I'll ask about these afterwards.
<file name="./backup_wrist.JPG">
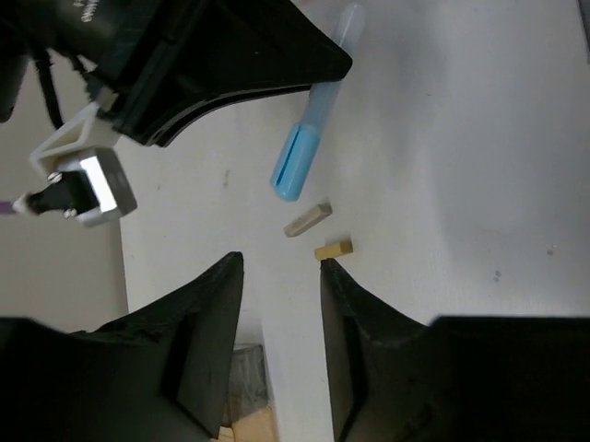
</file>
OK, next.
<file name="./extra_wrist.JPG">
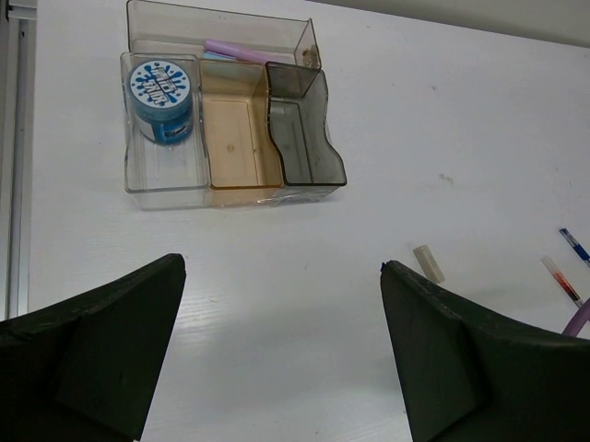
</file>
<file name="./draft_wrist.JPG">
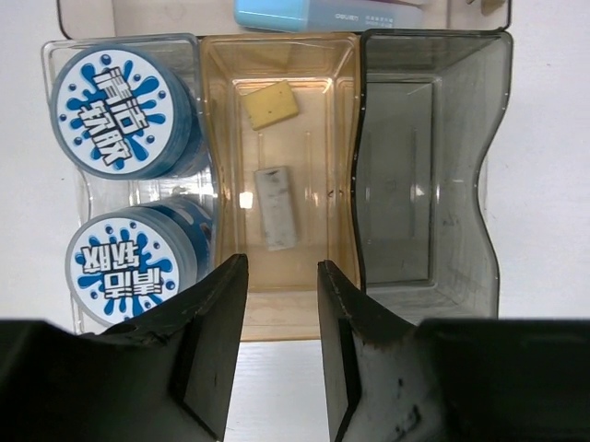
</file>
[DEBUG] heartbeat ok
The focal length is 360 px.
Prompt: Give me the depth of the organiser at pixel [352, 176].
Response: 207 mm.

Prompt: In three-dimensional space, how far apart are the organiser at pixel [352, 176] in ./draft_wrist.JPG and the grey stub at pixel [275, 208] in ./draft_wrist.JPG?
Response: 60 mm.

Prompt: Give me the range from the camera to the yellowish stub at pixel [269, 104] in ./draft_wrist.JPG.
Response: 232 mm.

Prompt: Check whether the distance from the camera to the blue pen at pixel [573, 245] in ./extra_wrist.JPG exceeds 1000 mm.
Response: No.

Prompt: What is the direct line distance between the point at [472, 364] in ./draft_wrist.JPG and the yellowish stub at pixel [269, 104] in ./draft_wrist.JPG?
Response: 221 mm.

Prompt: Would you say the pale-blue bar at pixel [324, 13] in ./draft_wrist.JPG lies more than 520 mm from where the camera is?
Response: No.

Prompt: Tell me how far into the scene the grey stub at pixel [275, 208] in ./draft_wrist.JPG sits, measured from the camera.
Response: 241 mm.

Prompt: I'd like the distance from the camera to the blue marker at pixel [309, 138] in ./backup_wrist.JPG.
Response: 203 mm.

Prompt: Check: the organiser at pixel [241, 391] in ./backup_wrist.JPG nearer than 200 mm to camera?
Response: No.

